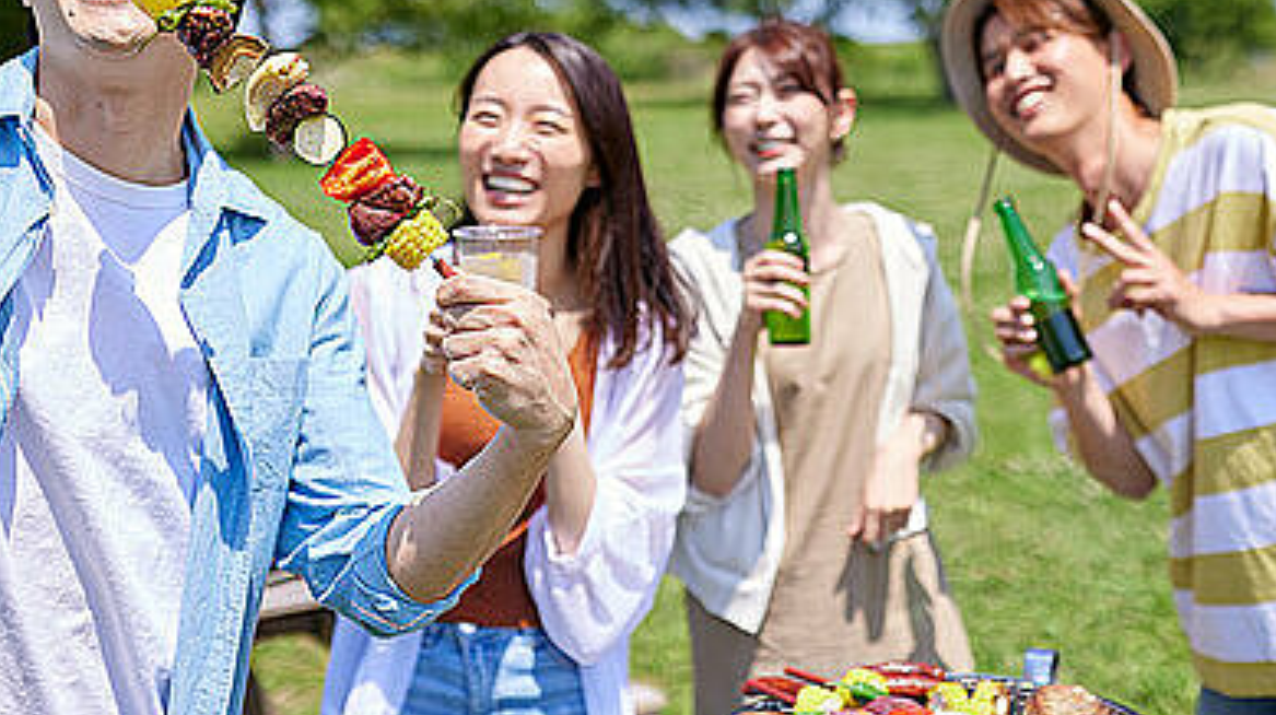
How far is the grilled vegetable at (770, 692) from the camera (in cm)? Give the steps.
Edge pixels: (743, 686), (801, 692)
True size ≈ 12.1 cm
Size in the image = √((801 − 743)² + (692 − 686)²) = 58 px
Focal length ≈ 1570 px
Depth = focal length × true size / size in the image = 1570 × 12.1 / 58 = 327.5 cm
